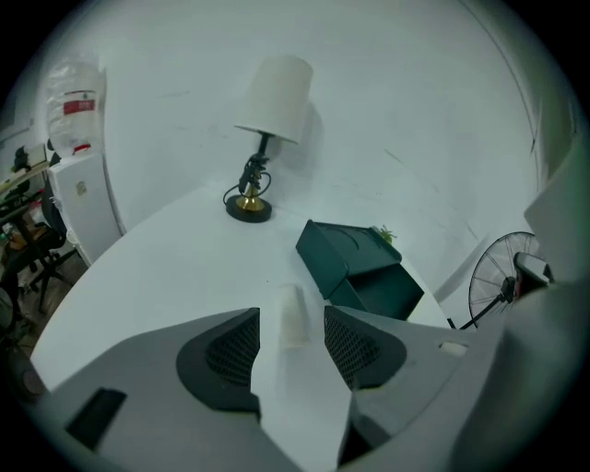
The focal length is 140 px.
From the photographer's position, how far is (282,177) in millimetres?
426

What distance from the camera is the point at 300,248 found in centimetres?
30.8

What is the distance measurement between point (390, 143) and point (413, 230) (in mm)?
397

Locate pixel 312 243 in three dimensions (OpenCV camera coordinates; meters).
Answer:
(0.034, 0.016, 0.278)

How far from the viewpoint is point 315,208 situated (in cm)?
48.5

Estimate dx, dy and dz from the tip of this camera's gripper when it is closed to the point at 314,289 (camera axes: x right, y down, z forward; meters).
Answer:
(0.029, 0.050, 0.145)

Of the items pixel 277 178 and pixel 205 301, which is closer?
pixel 205 301

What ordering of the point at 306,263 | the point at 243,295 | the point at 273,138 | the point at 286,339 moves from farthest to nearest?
the point at 273,138
the point at 306,263
the point at 243,295
the point at 286,339

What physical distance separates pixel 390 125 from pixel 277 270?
1.717ft

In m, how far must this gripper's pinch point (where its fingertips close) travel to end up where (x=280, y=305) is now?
0.119

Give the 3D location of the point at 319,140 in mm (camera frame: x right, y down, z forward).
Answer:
(70, -280, 359)

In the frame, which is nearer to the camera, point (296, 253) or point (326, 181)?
point (296, 253)

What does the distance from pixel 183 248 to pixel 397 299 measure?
50.9cm

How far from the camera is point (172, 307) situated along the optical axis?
143 mm

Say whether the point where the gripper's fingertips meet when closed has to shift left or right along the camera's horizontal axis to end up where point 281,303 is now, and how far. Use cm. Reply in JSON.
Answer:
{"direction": "left", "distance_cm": 3.0}

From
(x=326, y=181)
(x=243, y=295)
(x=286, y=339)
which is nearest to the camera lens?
(x=286, y=339)

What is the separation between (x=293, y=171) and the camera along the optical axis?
16.34 inches

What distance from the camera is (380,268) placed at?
0.273 meters

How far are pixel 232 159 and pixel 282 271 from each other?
15.05 inches

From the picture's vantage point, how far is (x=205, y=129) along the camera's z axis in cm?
33.1

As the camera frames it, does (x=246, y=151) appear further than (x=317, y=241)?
Yes

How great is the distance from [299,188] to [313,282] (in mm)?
308

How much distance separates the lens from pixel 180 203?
32.1cm

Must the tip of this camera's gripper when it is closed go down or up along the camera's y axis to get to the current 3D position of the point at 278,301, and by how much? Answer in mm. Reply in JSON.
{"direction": "down", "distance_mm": 54}

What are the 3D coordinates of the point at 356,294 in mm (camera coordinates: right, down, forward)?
(91, 88, 190)

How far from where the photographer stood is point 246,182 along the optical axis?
1.036 ft

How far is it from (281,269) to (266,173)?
1.017ft
